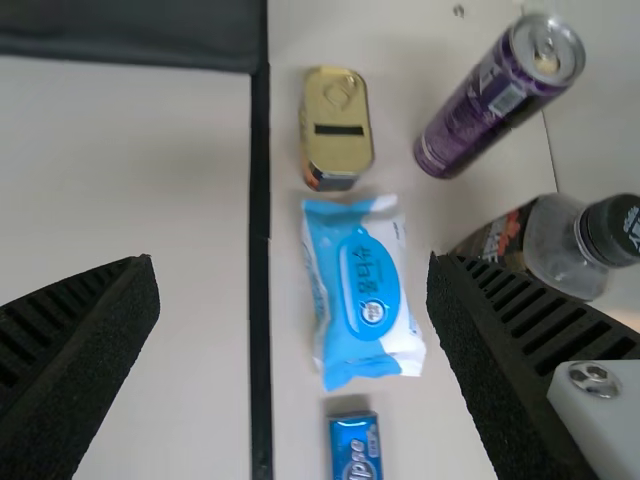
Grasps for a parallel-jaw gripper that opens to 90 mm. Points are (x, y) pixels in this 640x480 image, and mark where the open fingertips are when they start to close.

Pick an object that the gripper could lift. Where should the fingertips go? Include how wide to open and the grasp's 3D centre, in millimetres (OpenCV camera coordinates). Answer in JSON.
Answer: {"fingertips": [[310, 301], [406, 272]], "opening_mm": 86, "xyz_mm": [32, 38, 322]}

